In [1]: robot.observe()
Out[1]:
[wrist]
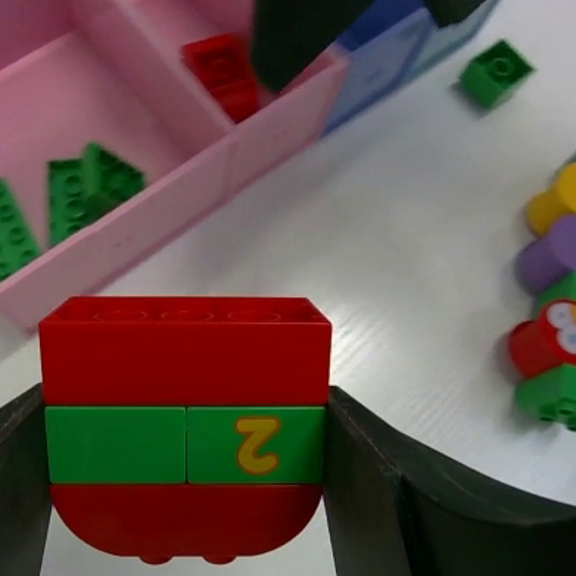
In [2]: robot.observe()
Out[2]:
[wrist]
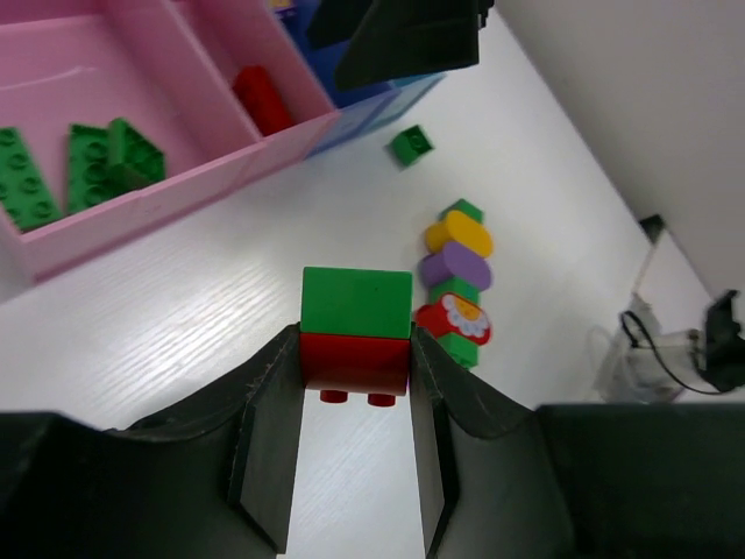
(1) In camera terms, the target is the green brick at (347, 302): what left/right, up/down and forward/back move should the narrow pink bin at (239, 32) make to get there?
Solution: right 10.4 cm, down 20.8 cm and back 23.6 cm
